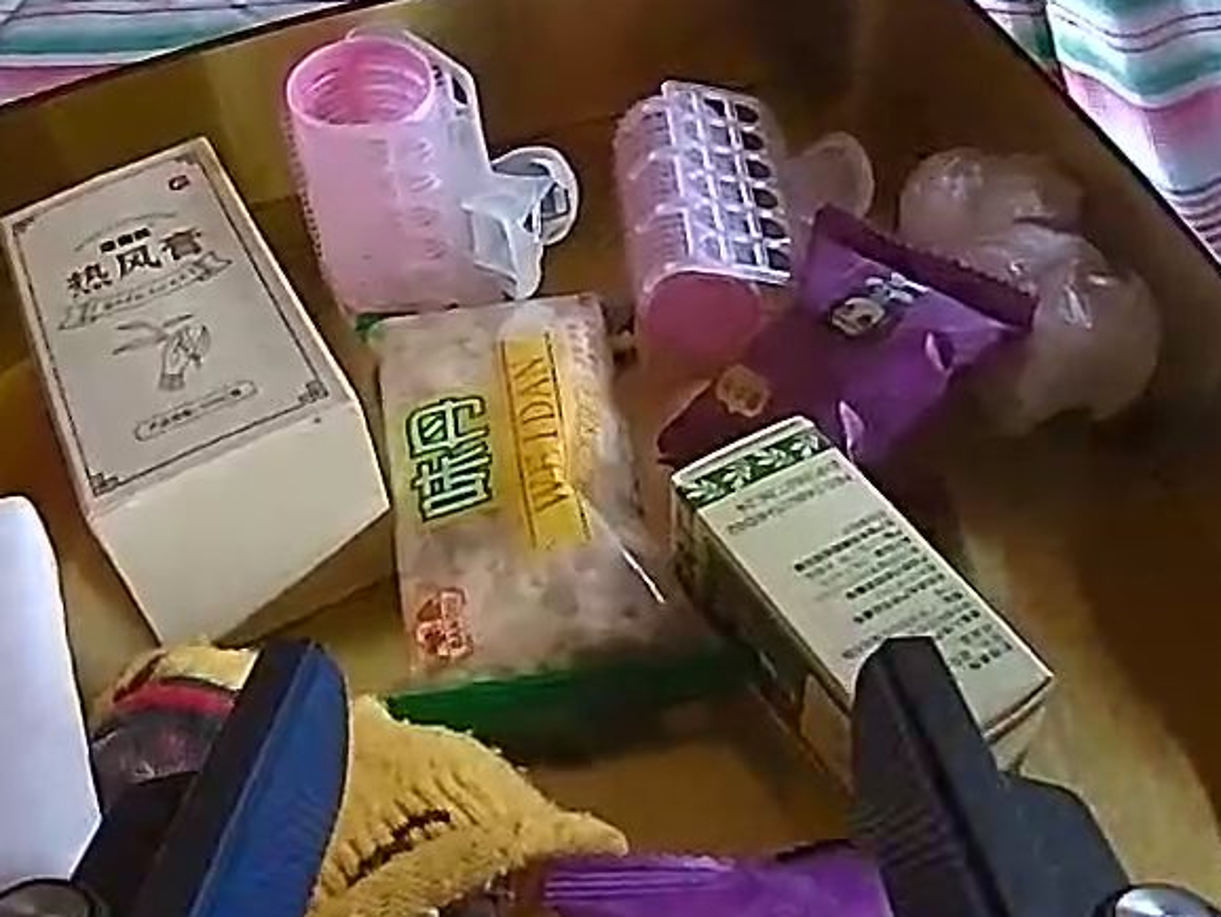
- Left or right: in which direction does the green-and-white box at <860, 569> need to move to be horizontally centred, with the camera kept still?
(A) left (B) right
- (A) left
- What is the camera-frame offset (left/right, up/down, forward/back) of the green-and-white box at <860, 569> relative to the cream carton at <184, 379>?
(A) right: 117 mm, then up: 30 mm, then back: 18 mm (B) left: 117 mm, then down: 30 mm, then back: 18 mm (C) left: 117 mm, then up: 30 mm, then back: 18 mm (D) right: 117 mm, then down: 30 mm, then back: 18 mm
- (D) right: 117 mm, then down: 30 mm, then back: 18 mm
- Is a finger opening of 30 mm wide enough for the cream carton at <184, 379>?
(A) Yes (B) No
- (B) No
